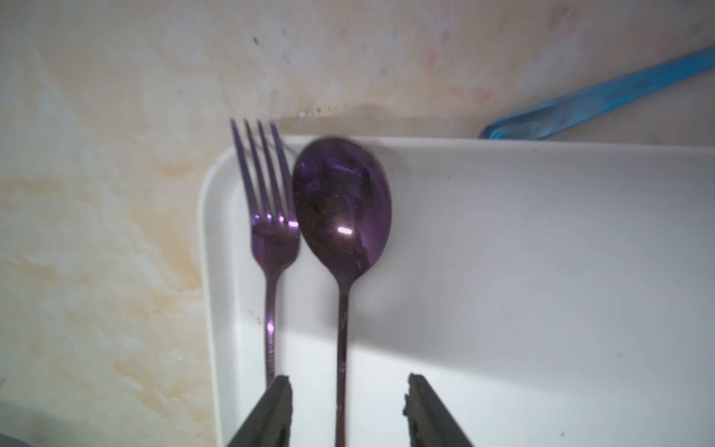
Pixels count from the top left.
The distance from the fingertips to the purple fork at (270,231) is 0.060 m.
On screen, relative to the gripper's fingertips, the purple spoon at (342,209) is higher.
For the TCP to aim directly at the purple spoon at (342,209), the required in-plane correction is 0.005 m left and 0.055 m up.
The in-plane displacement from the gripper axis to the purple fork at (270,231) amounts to 0.034 m left and 0.042 m up.
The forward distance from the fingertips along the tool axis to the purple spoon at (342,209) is 0.018 m.
